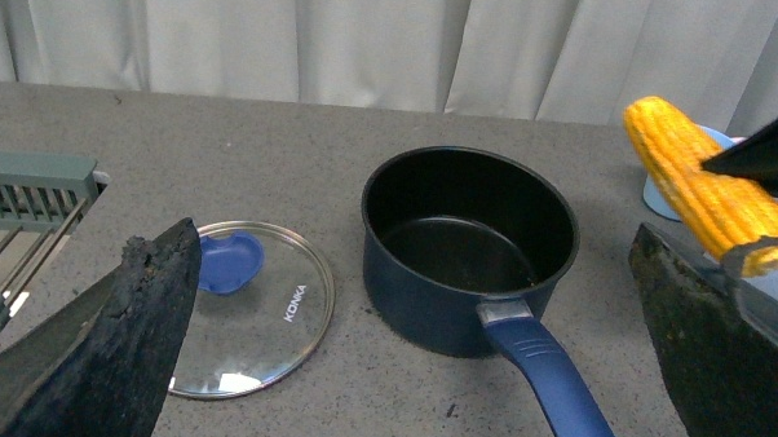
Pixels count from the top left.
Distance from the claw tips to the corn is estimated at 24.5 cm.
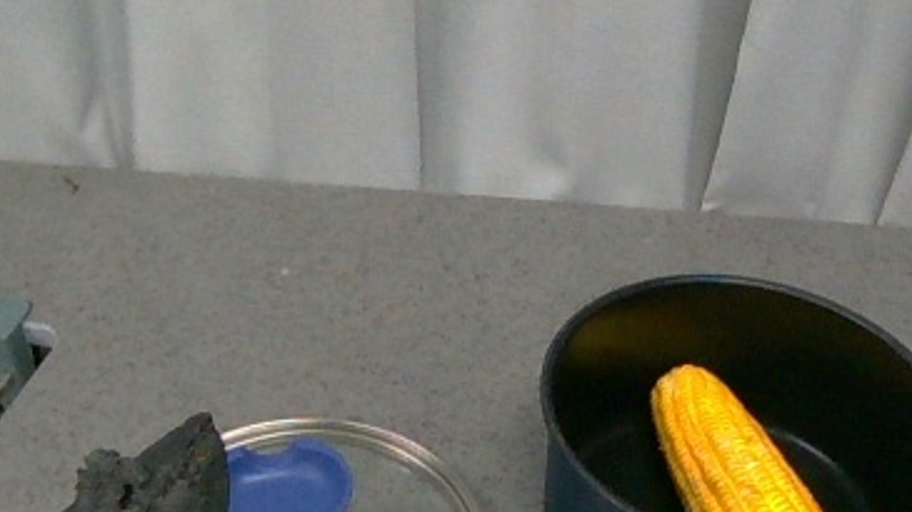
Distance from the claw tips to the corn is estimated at 31.2 cm.
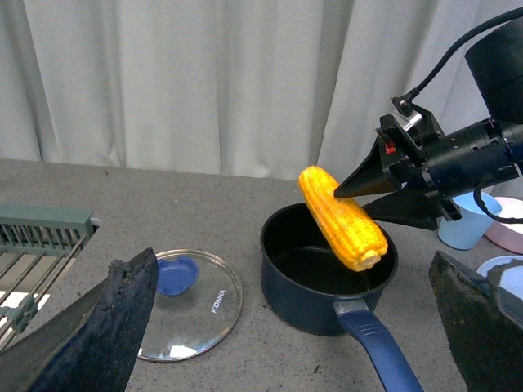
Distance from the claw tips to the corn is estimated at 21.4 cm.
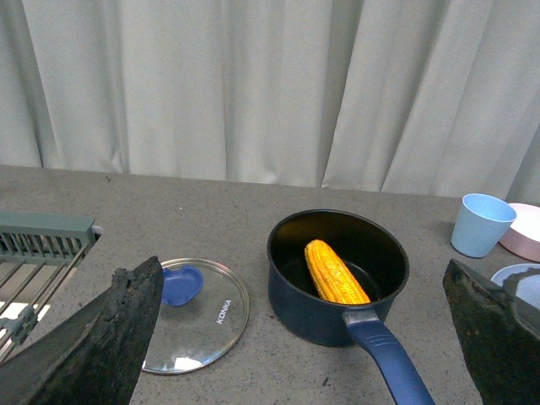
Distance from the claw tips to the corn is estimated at 31.1 cm.
